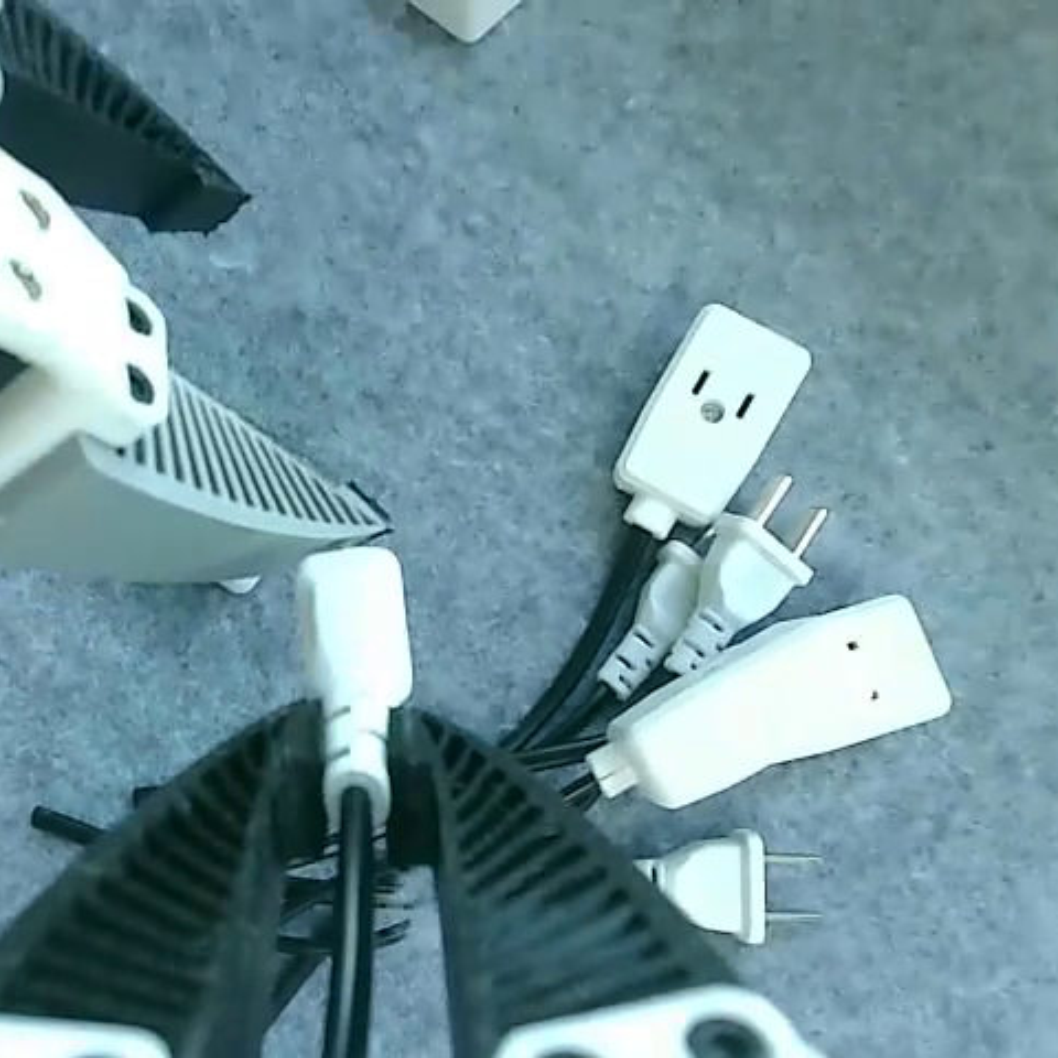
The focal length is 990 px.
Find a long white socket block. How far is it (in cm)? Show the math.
Position in the image: (779, 702)
Edge pixels: (740, 645), (781, 762)
Apparent span = sqrt((781 - 740)**2 + (762 - 645)**2) = 124 px
True span ~ 2.4 cm
Depth = focal length * true span / apparent span = 990 * 2.4 / 124 = 19.2 cm
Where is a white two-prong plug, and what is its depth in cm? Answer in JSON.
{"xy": [351, 638], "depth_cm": 13.4}
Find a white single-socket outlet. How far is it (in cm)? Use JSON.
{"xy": [713, 406], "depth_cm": 23.7}
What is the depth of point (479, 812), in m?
0.102
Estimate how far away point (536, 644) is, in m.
0.241
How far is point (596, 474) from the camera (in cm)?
25.3
